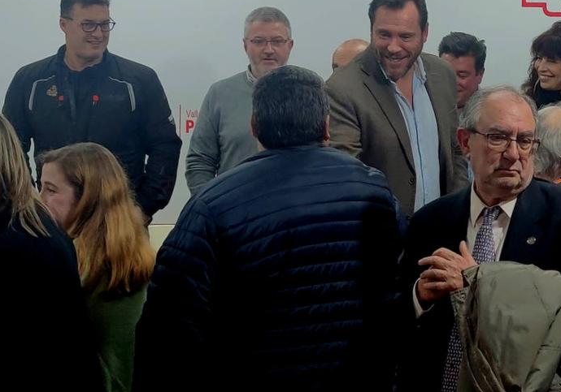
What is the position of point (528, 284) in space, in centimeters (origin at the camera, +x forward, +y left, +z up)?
(217, -51, -18)

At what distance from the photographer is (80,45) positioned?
483cm

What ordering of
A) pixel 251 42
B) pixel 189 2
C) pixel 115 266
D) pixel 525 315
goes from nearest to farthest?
pixel 525 315
pixel 115 266
pixel 251 42
pixel 189 2

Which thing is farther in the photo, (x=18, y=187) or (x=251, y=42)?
(x=251, y=42)

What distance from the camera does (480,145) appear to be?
7.99 ft

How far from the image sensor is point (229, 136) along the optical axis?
456cm

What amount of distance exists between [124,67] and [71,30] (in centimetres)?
28

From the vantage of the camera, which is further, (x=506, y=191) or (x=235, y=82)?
(x=235, y=82)

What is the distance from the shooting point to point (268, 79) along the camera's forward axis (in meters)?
2.36

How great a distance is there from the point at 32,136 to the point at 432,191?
2.09 meters

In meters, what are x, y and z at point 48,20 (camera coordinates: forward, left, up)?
(5.85, 1.23, 0.93)

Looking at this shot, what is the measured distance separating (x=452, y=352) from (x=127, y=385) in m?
0.96

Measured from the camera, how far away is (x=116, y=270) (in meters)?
2.85

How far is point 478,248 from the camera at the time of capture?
7.96 feet

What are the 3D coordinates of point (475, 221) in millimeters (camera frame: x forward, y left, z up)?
(2458, -448, -60)

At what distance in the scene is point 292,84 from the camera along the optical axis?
7.71ft

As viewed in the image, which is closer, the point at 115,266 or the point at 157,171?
the point at 115,266

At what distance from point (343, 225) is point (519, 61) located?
3.20m

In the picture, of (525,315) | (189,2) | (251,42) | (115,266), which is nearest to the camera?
(525,315)

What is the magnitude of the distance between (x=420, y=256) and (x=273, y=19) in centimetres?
231

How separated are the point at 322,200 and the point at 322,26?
327cm

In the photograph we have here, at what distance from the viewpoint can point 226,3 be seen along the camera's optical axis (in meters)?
5.61

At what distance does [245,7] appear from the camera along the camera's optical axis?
5593 mm
